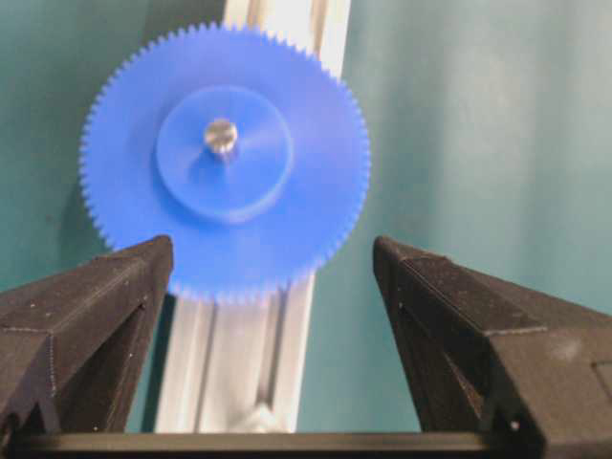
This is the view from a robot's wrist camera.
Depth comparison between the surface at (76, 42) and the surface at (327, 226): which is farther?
surface at (76, 42)
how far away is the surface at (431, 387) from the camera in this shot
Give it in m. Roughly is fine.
0.13
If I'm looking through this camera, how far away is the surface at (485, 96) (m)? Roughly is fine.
0.32
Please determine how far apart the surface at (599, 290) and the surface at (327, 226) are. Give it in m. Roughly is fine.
0.15
